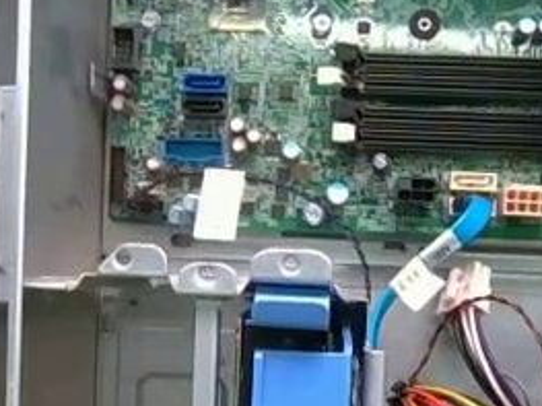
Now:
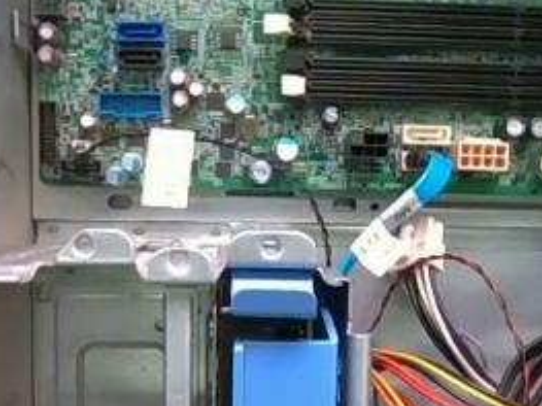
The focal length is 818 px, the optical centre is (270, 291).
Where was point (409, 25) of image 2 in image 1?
[458, 78]
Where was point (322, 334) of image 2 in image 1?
[339, 348]
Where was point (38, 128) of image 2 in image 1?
[109, 171]
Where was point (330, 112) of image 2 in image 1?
[380, 158]
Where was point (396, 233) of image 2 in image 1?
[439, 273]
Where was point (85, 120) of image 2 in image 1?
[151, 163]
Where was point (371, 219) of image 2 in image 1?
[412, 257]
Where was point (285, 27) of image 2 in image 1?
[337, 79]
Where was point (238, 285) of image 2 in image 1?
[259, 298]
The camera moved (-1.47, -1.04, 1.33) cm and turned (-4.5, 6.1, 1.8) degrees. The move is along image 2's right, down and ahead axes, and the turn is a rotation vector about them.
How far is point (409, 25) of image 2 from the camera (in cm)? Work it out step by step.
Same point in image 1: (458, 78)
Lens distortion: small
Corrected for the turn = (458, 78) rotated by (4.5, -6.1, -1.8) degrees = (364, 8)
Disparity in x = 364 - 409 = -45 px
Pixels from centre = 364 - 270 = 94 px
Depth = (focal length * move right - pixels from centre * move ahead) / disparity = (818 * (-1.47) - 94 * 1.33) / (-45) = (-1202.46 - 125.02) / (-45) = -1327.48 / (-45) = 29.5 cm
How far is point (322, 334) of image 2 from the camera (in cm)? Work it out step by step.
Same point in image 1: (339, 348)
Lens distortion: small
Corrected for the turn = (339, 348) rotated by (4.5, -6.1, -1.8) degrees = (252, 283)
Disparity in x = 252 - 322 = -70 px
Pixels from centre = 252 - 270 = -18 px
Depth = (focal length * move right - pixels from centre * move ahead) / disparity = (818 * (-1.47) - (-18) * 1.33) / (-70) = (-1202.46 - (-23.94)) / (-70) = -1178.52 / (-70) = 16.8 cm
